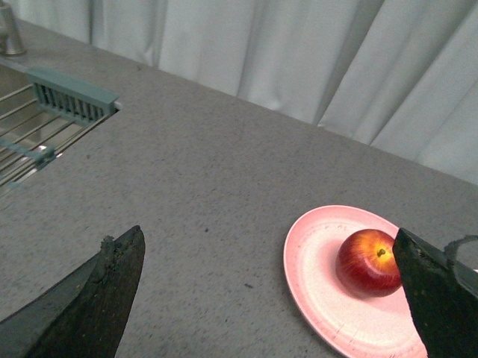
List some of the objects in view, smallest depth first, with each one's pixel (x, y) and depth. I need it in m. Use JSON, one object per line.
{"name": "red apple", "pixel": [365, 262], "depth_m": 0.341}
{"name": "pink plate", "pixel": [374, 327], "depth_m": 0.356}
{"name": "white curtain", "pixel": [399, 77], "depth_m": 0.574}
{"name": "metal dish rack", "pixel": [40, 119], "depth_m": 0.630}

